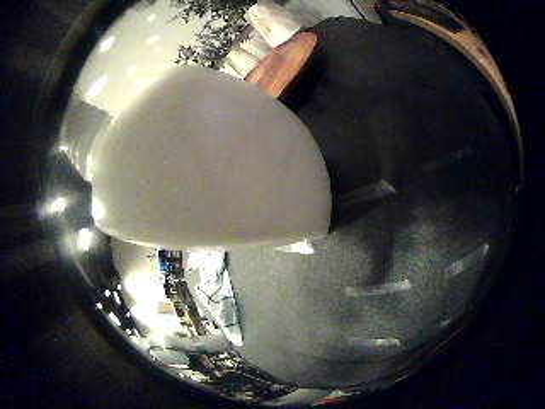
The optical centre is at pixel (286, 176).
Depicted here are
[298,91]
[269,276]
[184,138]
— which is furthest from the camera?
[298,91]

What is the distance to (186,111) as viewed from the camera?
17mm

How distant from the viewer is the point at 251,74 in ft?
0.878

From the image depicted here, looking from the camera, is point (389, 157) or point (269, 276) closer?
point (389, 157)

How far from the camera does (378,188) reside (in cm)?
8.2

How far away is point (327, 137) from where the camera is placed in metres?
0.124

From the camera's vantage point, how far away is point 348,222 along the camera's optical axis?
0.300 ft

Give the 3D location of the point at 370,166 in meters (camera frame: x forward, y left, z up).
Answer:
(0.092, -0.062, 0.006)

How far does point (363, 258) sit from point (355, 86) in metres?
0.168

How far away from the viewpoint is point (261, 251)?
0.138 m

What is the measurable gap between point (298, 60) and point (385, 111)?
132 millimetres

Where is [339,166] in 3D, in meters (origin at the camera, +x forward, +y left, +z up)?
(0.108, -0.042, 0.007)

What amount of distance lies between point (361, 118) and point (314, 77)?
0.117 metres

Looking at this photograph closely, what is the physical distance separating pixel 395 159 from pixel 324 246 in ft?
0.296

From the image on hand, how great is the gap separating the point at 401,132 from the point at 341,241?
0.100m

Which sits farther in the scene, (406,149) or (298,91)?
(298,91)

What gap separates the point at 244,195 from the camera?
0.026 meters

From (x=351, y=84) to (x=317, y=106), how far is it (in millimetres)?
49

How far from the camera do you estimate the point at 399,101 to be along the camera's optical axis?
83mm

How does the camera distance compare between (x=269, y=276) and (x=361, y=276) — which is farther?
(x=269, y=276)

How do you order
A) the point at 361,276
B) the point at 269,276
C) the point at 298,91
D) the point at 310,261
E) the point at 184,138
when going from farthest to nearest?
the point at 298,91, the point at 269,276, the point at 310,261, the point at 361,276, the point at 184,138

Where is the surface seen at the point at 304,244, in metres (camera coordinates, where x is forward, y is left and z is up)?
(0.104, -0.011, -0.062)

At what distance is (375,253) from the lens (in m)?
0.072
